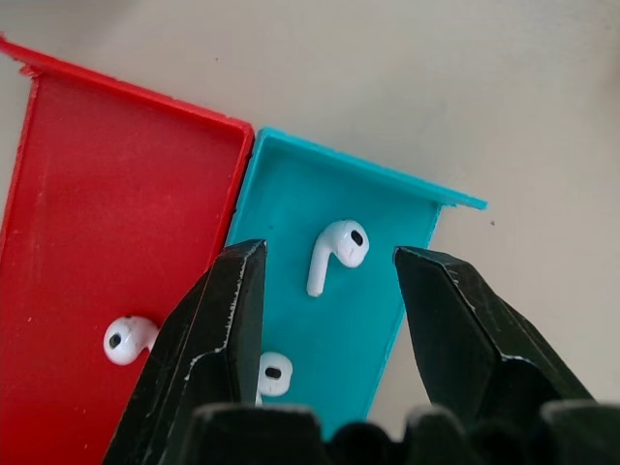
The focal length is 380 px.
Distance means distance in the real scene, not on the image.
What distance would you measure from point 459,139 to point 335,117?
1.82 inches

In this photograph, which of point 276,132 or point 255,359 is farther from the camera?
point 276,132

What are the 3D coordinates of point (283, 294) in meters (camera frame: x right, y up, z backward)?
(-0.008, -0.022, -0.137)

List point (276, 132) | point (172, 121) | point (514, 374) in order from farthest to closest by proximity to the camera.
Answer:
point (172, 121), point (276, 132), point (514, 374)

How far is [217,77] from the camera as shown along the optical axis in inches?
4.98

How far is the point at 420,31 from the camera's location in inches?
5.20

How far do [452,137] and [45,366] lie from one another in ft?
0.55

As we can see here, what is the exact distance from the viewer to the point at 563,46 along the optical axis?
0.454 feet

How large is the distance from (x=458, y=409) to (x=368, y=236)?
76 millimetres

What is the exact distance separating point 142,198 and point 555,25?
6.25 inches

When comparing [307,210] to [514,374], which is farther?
[307,210]

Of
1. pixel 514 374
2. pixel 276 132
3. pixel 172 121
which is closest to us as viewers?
pixel 514 374

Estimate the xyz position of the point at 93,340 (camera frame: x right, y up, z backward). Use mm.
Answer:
(-75, -39, -135)

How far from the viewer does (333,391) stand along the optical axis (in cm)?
14.3

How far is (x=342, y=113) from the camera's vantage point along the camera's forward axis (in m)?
0.13

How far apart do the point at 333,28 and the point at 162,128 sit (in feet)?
0.22

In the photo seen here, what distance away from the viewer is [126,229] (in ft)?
0.42

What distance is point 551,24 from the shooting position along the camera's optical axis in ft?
0.45

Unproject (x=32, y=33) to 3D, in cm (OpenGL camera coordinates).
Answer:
(-8.5, 6.2, -11.7)

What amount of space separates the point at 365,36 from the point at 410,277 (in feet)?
0.29

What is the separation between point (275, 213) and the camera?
0.441 feet

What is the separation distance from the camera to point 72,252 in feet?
0.42
